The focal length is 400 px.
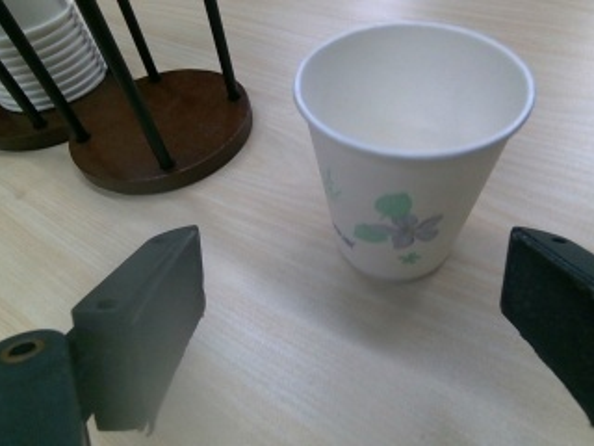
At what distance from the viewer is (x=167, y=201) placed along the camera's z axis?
21.4cm

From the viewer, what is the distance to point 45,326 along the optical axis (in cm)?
17.7

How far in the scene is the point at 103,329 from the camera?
0.066m

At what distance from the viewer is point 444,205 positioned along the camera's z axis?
4.91 inches

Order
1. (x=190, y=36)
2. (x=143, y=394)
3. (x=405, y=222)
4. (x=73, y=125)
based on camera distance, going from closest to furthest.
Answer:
1. (x=143, y=394)
2. (x=405, y=222)
3. (x=73, y=125)
4. (x=190, y=36)

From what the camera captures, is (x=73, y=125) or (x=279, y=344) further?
(x=73, y=125)

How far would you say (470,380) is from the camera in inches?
5.48

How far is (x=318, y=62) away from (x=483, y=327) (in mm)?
115

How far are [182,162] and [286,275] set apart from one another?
0.088m

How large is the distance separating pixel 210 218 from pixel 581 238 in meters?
0.171

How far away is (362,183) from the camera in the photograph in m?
0.121

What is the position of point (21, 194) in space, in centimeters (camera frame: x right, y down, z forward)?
(-15.5, -1.6, 23.3)

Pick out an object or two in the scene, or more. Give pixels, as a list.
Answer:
- single paper cup (413,147)

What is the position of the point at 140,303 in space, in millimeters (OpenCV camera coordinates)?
(-26, 14, 69)

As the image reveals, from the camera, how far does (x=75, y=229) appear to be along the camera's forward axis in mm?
211

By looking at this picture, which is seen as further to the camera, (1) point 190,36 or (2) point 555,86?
(1) point 190,36

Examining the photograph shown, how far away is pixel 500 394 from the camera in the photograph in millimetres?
135

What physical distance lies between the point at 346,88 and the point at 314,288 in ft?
0.268
